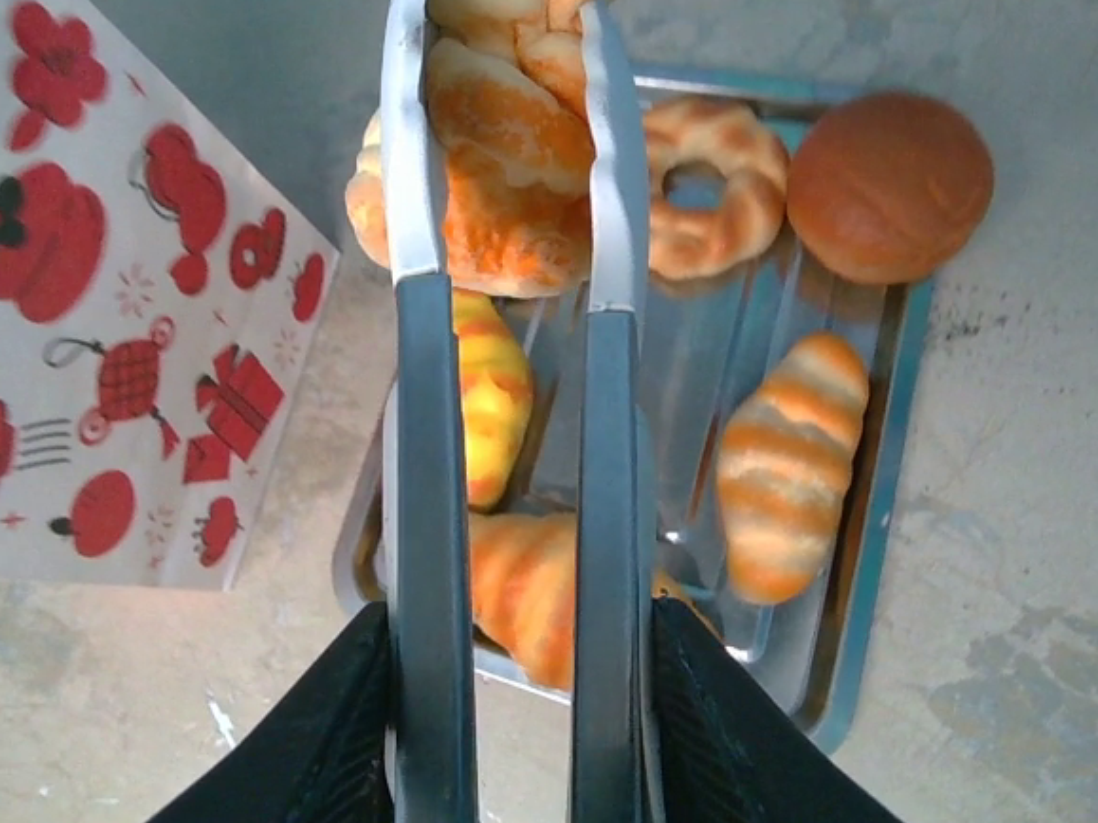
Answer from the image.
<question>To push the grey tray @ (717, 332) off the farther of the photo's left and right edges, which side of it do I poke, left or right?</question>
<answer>right</answer>
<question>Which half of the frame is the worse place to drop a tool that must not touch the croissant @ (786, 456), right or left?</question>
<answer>right</answer>
